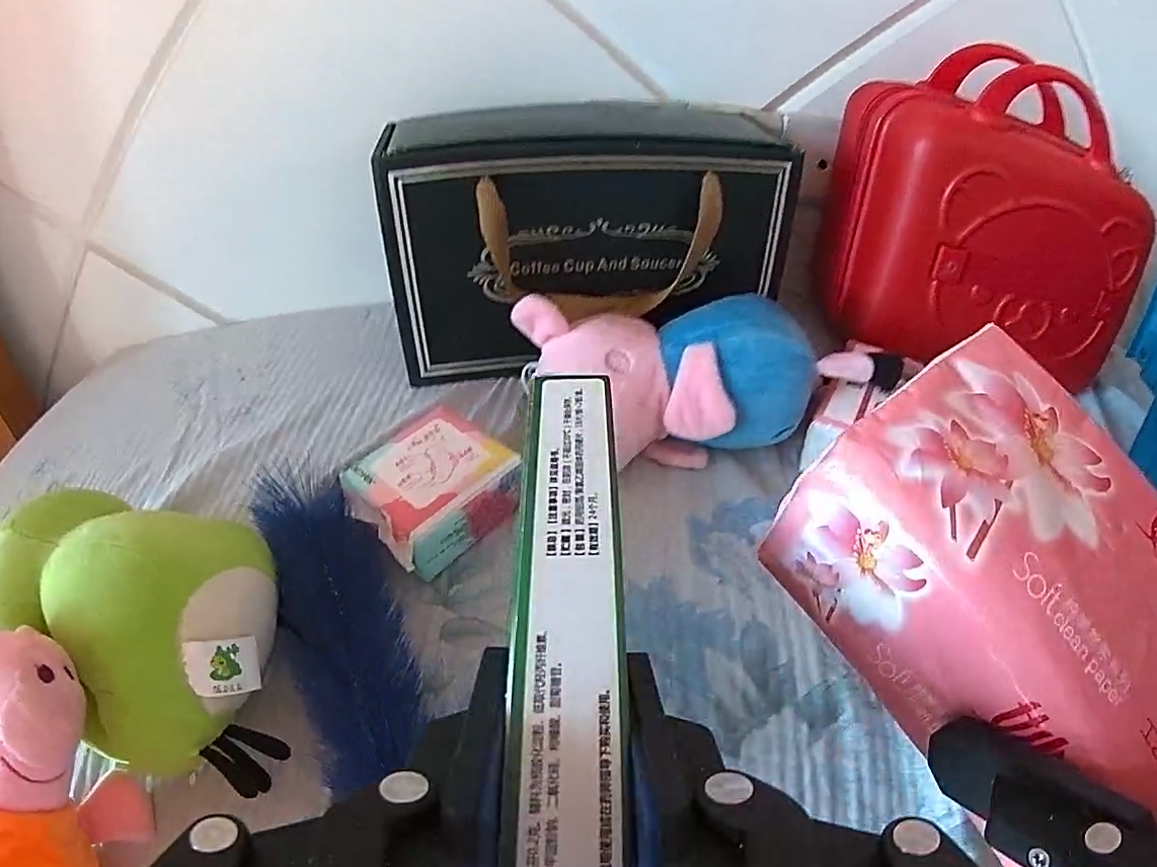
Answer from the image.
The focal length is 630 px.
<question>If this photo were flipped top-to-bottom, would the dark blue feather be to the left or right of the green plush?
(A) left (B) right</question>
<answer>B</answer>
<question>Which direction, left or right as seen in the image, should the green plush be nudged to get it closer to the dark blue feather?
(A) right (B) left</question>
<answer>A</answer>
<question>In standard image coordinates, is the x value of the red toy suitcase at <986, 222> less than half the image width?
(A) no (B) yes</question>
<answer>A</answer>
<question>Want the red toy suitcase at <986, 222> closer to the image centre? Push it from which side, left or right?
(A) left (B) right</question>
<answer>B</answer>
